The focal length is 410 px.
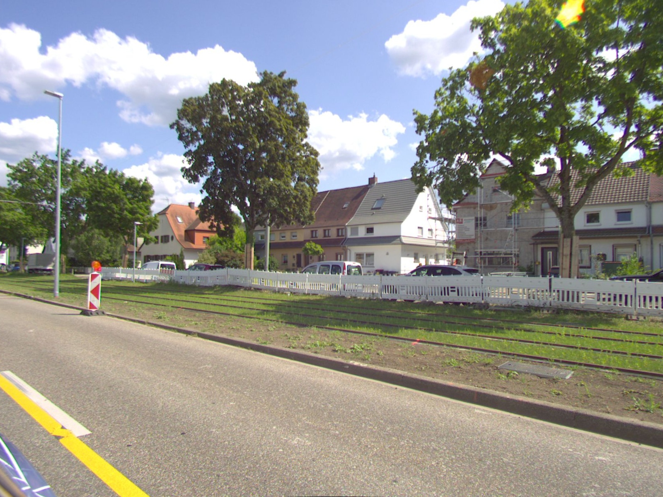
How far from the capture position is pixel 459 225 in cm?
3305

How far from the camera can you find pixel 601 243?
2759 cm

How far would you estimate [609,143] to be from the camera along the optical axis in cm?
1514

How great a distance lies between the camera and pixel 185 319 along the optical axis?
37.5ft

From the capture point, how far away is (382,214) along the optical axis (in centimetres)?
4079

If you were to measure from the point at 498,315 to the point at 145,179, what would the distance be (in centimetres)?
3389

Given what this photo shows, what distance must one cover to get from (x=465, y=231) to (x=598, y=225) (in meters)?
8.91

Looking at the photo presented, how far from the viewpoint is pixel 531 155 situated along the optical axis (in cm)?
1492

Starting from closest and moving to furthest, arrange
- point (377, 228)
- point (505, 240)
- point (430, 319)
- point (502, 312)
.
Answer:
1. point (430, 319)
2. point (502, 312)
3. point (505, 240)
4. point (377, 228)

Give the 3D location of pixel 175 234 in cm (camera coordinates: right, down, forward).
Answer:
(-2162, -187, 5740)

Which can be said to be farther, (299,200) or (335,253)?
(335,253)

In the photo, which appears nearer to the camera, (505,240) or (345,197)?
(505,240)

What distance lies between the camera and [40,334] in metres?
8.43

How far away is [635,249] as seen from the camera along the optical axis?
86.9 ft

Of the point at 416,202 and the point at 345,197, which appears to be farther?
the point at 345,197

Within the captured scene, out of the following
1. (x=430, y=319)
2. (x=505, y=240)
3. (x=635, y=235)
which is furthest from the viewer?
(x=505, y=240)

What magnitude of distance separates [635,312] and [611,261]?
16066 mm

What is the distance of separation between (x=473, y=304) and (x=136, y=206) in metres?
30.7

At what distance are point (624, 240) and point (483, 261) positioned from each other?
11786 millimetres

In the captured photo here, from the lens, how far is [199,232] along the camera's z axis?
58018mm

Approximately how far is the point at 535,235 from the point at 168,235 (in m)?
47.4

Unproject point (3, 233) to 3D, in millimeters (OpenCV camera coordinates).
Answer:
(-45808, -2051, 58210)

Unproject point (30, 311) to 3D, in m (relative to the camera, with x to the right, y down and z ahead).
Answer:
(-9.16, 1.87, 12.69)
